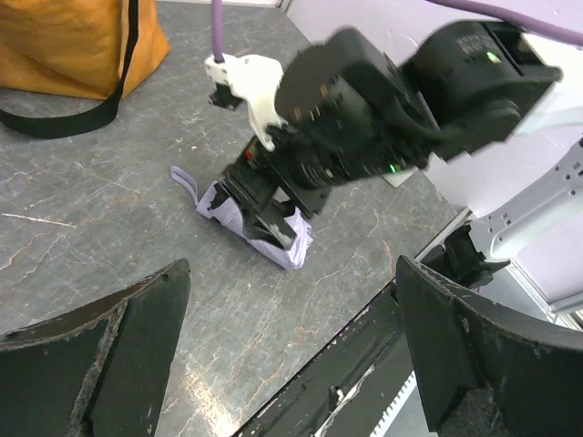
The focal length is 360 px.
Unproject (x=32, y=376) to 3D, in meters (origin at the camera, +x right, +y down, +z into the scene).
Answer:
(-0.045, 0.027, 0.060)

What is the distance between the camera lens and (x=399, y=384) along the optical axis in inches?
19.73

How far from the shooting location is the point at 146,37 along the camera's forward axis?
53.8cm

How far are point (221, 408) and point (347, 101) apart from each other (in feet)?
1.117

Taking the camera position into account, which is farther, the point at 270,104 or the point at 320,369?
the point at 320,369

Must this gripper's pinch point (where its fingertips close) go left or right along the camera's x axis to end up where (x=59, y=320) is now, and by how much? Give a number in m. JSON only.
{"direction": "left", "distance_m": 0.056}

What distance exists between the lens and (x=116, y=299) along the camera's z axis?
0.100 metres

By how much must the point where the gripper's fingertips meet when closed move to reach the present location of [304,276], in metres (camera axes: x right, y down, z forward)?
(0.013, 0.064, 0.378)

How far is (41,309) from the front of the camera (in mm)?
351

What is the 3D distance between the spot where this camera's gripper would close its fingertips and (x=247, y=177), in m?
0.178

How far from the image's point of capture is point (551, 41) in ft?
0.807

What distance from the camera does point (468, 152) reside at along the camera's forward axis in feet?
0.828

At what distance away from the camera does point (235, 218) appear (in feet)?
1.577

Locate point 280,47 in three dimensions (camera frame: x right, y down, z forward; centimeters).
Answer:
(-4.0, -40.3, 83.3)

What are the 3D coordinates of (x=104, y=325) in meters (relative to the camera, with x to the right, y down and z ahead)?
(-0.045, 0.025, 0.082)

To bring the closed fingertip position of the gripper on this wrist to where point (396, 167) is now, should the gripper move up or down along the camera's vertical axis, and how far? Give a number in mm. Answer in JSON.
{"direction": "up", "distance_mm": 59}

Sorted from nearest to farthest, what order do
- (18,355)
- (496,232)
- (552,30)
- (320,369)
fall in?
1. (18,355)
2. (552,30)
3. (320,369)
4. (496,232)

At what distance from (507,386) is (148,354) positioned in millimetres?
93

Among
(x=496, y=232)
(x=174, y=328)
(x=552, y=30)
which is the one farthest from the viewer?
(x=496, y=232)

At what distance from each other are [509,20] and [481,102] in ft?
0.276

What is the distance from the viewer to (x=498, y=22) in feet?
0.816

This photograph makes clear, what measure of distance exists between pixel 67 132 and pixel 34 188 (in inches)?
3.66

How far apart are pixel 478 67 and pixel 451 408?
0.678 ft

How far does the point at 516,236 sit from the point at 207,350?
1.402 ft

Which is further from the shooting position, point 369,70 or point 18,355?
point 369,70

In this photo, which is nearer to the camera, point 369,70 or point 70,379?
point 70,379

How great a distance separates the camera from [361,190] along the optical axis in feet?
2.282
